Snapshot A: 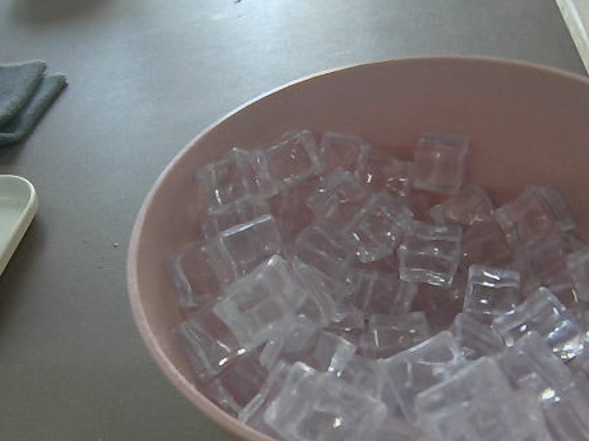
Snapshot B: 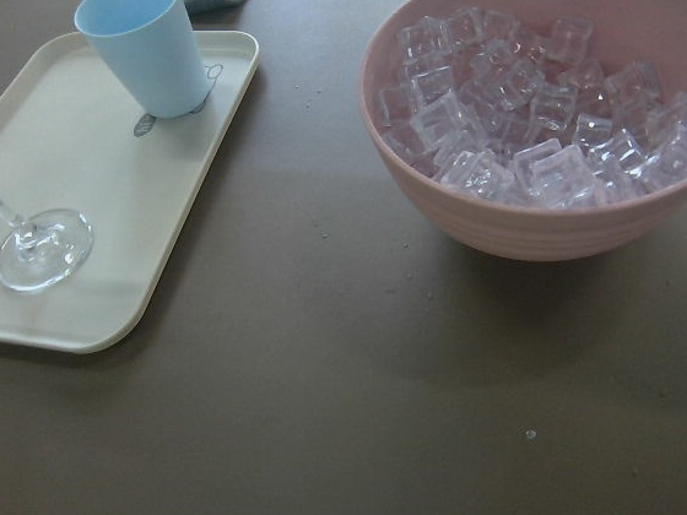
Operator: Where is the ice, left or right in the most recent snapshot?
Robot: right
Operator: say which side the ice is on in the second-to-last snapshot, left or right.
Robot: right
